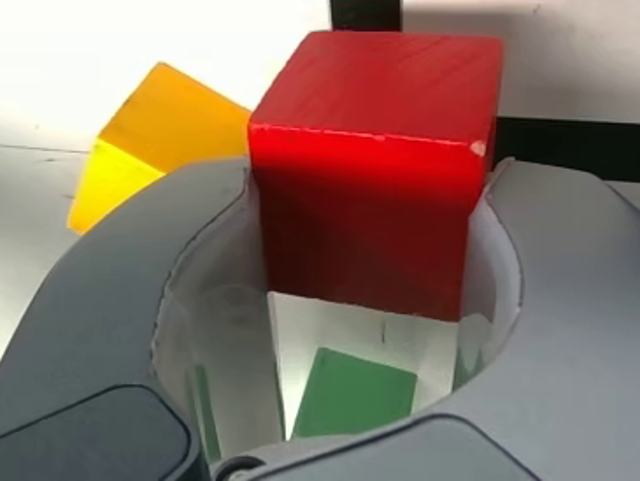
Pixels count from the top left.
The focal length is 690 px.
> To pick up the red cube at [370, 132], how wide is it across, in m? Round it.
Something like 0.04 m.
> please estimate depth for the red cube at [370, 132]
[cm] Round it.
The camera is 10 cm from the red cube at [370, 132].
